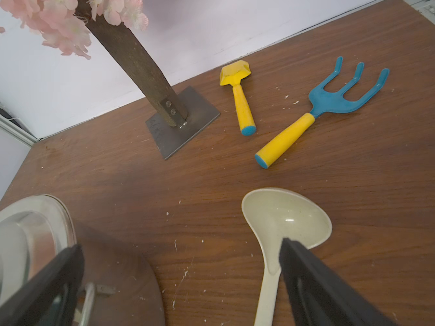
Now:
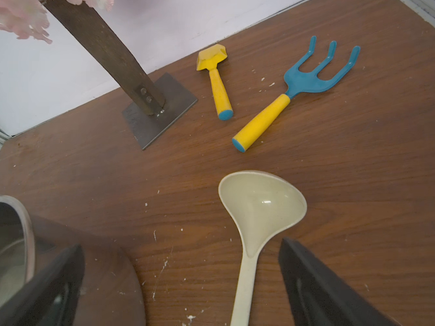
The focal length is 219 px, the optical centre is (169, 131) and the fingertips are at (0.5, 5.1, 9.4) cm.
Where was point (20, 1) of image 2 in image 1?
[69, 23]
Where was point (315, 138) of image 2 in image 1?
[340, 159]
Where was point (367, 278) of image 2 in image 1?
[396, 307]
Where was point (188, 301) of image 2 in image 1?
[207, 313]
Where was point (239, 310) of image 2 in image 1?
[260, 325]
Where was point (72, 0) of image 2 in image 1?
[112, 21]
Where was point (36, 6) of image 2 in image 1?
[82, 28]
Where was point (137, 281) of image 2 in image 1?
[157, 288]
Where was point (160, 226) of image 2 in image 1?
[181, 236]
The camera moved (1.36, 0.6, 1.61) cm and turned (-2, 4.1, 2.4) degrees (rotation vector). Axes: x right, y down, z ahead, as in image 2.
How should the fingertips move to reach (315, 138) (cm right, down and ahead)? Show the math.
In image 1: (340, 159)
Lens distortion: small
Without the rotation = (340, 159) rotated by (2, -4.1, -2.4) degrees = (316, 144)
Disparity in y = 144 - 138 = 6 px, too small to triangulate
Depth ≈ 28.3 cm
Right of the camera = (x - centre x) × depth / focal length = (315 - 169) × 28.3 / 219 = 18.9 cm
Down from the camera = (y - centre y) × depth / focal length = (138 - 131) × 28.3 / 219 = 0.9 cm
From the fingertips = (right, down, depth) - fingertips = (18.9, 0.9, 28.3) - (0.5, 5.1, 9.4) = (18.4, -4.2, 18.9) cm
Between the fingers? no
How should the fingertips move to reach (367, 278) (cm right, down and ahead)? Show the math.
In image 1: (396, 307)
Lens distortion: small
Without the rotation = (396, 307) rotated by (2, -4.1, -2.4) degrees = (367, 275)
Disparity in y = 275 - 278 = -3 px, too small to triangulate
Depth ≈ 19.8 cm
Right of the camera ≈ 18.0 cm
Down from the camera ≈ 12.4 cm
From the fingertips = (right, down, depth) - fingertips = (18.0, 12.4, 19.8) - (0.5, 5.1, 9.4) = (17.5, 7.3, 10.4) cm
Between the fingers? no
